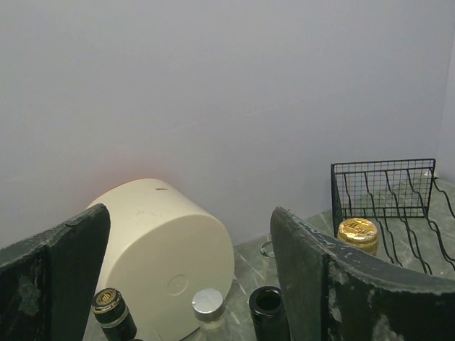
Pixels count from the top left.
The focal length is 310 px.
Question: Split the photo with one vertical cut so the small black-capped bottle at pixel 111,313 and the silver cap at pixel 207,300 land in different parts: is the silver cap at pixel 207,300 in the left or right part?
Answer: right

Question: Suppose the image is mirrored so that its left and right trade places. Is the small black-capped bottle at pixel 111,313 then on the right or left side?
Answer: right

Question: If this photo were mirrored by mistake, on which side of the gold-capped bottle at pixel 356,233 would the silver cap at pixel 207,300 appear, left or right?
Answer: right

